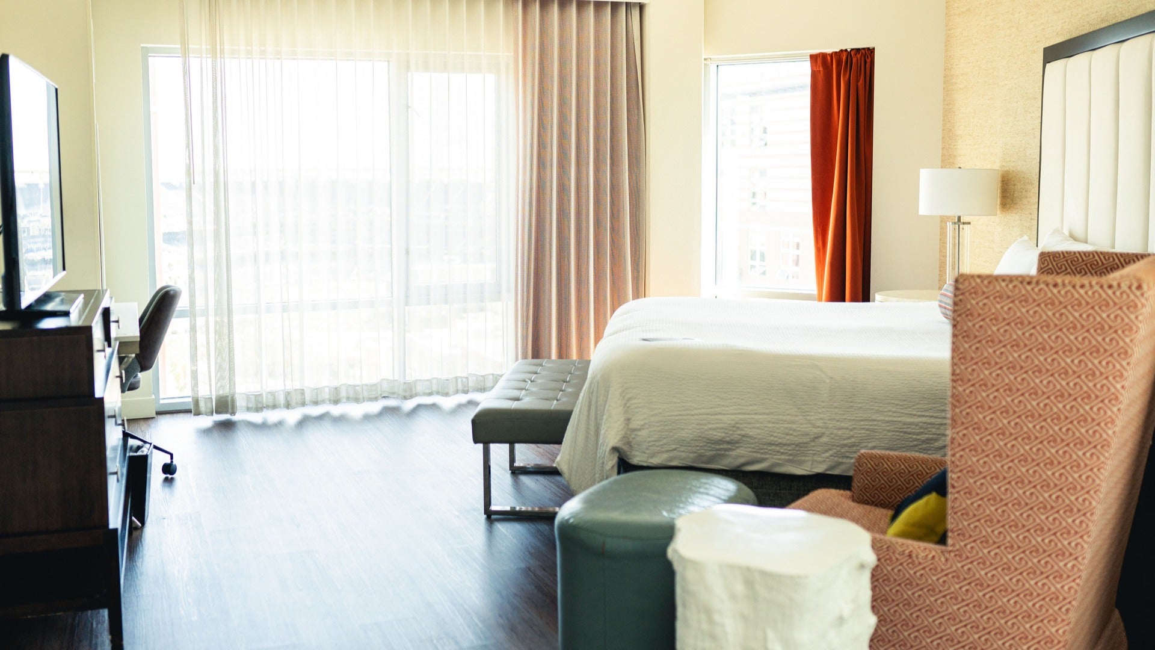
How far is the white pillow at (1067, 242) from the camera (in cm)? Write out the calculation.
Edge pixels: (1039, 250), (1107, 249)
Physical size ≈ 28.5 cm
Size in pixels = √((1107 − 1039)² + (250 − 249)²) = 68 px
Focal length ≈ 970 px
Depth = focal length × physical size / size in pixels = 970 × 28.5 / 68 = 406.5 cm
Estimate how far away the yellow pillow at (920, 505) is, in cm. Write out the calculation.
Edge pixels: (944, 466), (944, 544)
Physical size ≈ 16.3 cm
Size in pixels = 544 − 466 = 78 px
Depth = focal length × physical size / size in pixels = 970 × 16.3 / 78 = 202.7 cm
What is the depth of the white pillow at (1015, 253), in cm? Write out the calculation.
Edge pixels: (994, 271), (1036, 271)
Physical size ≈ 18.0 cm
Size in pixels = 1036 − 994 = 42 px
Depth = focal length × physical size / size in pixels = 970 × 18.0 / 42 = 415.7 cm
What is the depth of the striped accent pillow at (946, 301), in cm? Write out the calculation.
Edge pixels: (952, 281), (949, 321)
Physical size ≈ 15.7 cm
Size in pixels = √((952 − 949)² + (321 − 281)²) = 40 px
Depth = focal length × physical size / size in pixels = 970 × 15.7 / 40 = 380.7 cm
